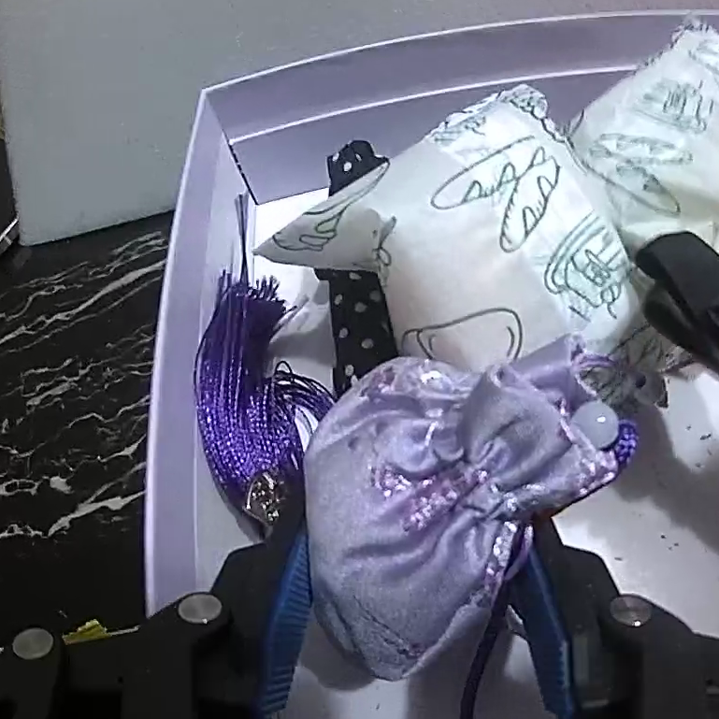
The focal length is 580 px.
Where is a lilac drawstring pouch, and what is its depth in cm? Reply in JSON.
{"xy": [430, 467], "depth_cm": 8.6}
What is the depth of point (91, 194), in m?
0.212
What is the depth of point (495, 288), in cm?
10.3
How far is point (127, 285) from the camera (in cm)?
20.4
